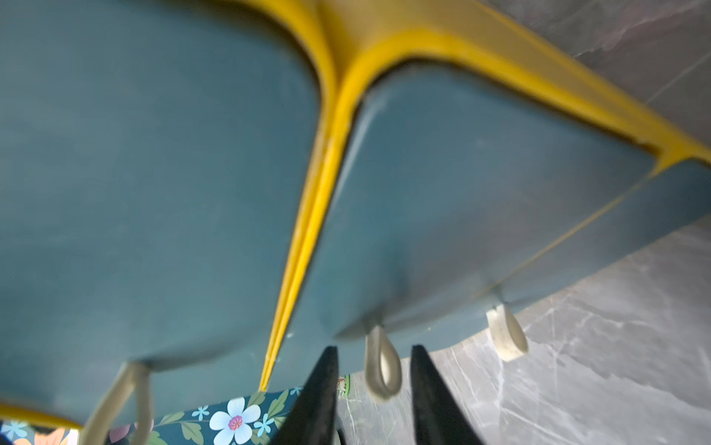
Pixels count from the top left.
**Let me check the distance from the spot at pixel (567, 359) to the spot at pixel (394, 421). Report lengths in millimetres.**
Around 221 millimetres.

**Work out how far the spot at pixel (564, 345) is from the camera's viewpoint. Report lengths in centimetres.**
Looks like 14.0 centimetres.

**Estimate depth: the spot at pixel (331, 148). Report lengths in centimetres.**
I'd estimate 4.1 centimetres.

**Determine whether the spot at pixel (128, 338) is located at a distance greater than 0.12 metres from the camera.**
No.

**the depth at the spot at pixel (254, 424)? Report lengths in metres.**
Maybe 0.522 metres.

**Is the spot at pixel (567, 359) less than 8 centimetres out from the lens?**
No.

